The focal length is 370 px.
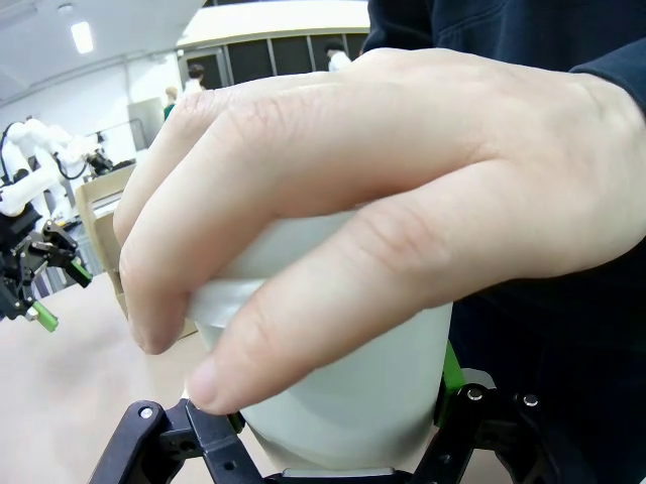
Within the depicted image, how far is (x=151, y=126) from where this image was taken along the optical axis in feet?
17.85

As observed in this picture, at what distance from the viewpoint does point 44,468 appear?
0.821 feet

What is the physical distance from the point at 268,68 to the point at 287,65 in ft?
1.22

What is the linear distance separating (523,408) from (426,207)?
0.07 meters

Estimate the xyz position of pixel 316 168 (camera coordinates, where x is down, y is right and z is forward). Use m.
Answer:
(-0.015, -0.001, 0.067)

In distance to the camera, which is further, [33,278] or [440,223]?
[33,278]

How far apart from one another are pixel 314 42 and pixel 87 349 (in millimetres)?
7345

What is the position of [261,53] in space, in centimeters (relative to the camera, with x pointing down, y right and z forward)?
(-360.9, -112.2, 603.3)

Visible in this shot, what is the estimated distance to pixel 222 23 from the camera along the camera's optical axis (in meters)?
5.32

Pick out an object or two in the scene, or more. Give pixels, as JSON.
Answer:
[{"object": "cup", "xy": [353, 404]}]

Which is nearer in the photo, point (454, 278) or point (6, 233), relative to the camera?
point (454, 278)

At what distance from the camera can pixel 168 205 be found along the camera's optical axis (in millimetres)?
70

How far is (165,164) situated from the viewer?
85 millimetres

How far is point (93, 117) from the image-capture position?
4899 millimetres

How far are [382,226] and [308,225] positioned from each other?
0.69 inches

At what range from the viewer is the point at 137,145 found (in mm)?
5421

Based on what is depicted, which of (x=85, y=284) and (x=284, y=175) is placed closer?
(x=284, y=175)

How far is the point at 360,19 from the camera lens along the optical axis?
650.2 centimetres
